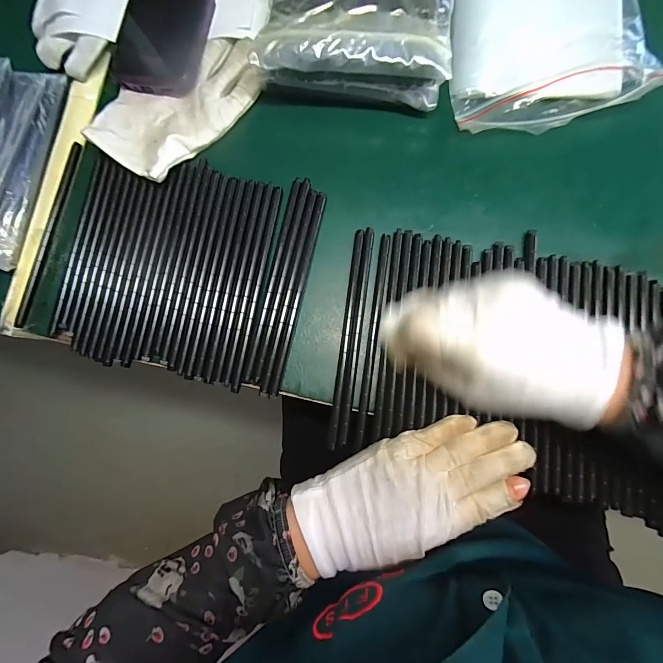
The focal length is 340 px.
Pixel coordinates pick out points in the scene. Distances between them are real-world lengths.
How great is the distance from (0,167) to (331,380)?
33.1 cm

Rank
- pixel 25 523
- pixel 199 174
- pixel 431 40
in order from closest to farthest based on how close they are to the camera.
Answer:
pixel 431 40
pixel 199 174
pixel 25 523

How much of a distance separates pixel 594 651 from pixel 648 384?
5.07 inches

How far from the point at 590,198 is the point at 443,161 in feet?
0.39

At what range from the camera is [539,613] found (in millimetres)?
177

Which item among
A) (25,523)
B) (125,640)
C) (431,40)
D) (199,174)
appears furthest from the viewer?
(25,523)

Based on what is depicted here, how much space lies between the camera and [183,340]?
0.28 m

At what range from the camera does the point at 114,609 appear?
21.5 cm

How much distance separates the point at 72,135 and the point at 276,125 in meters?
0.20

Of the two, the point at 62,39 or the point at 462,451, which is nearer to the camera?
the point at 462,451

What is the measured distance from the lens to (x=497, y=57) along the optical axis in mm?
278

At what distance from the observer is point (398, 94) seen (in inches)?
10.98

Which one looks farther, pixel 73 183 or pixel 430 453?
pixel 73 183

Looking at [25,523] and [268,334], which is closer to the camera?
[268,334]

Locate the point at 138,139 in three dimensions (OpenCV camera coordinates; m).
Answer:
(-0.170, -0.169, 0.301)

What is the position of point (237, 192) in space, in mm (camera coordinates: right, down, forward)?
(-81, -120, 293)

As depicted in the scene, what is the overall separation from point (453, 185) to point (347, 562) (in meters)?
0.30

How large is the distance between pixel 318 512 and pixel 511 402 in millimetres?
141

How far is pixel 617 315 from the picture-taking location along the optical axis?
0.827 feet

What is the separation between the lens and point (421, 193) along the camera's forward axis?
292 mm

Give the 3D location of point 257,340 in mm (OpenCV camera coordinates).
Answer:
(-60, 8, 274)

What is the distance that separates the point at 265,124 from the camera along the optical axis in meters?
0.31

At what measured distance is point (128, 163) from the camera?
0.29 metres
